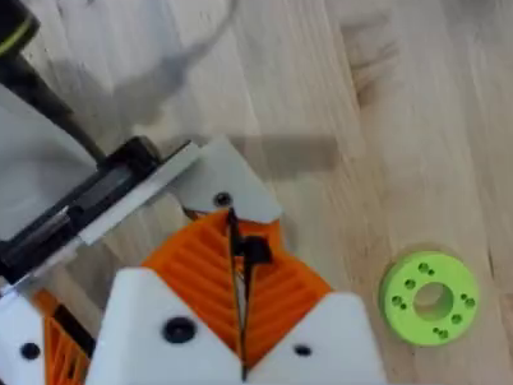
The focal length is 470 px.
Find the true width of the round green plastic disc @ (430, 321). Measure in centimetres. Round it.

9

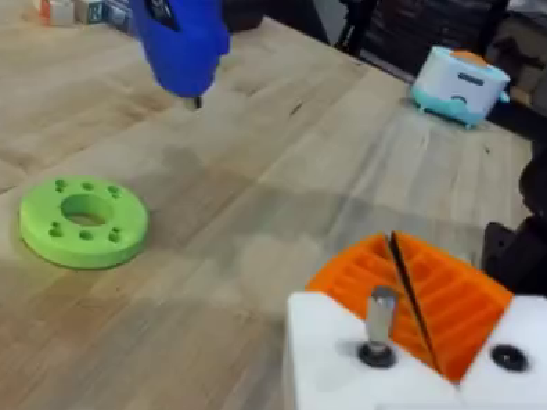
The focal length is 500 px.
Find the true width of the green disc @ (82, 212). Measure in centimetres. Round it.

9

